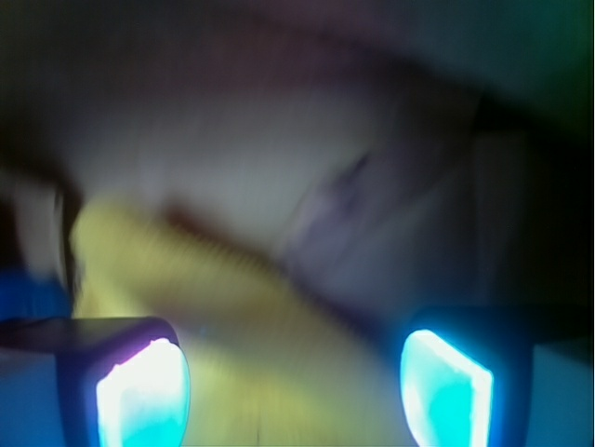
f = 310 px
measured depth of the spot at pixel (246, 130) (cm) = 9.8
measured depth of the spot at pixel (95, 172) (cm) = 10.4
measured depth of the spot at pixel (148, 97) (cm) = 10.0
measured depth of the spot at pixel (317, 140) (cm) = 9.6
